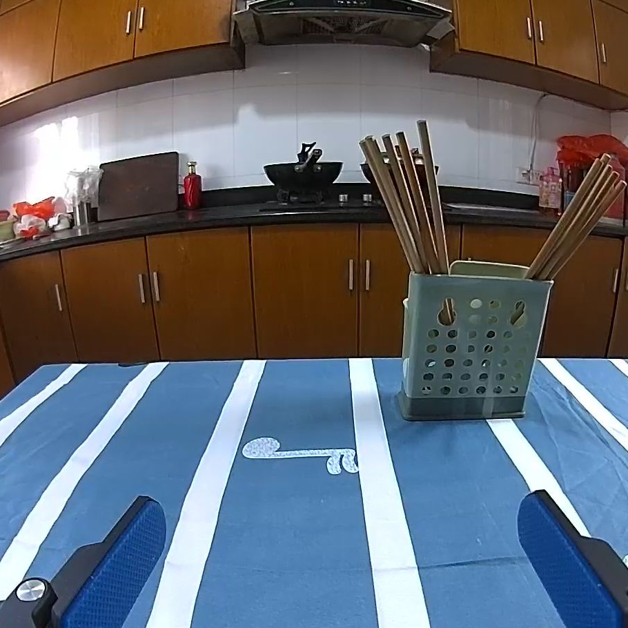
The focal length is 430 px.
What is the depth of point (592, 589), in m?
0.065
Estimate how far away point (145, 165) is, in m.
1.638
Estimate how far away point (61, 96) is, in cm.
134.3
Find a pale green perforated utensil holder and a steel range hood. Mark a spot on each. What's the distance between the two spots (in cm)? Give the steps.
Pale green perforated utensil holder: pixel (468, 367), depth ~ 37.9 cm
Steel range hood: pixel (326, 18), depth ~ 125.7 cm
Gap across the image ~ 142.1 cm
Depth gap = 125.7 - 37.9 = 87.8 cm
Straight-line distance = sqrt(gap across the image**2 + depth gap**2) = sqrt(142.1**2 + 87.8**2) = 167.0 cm
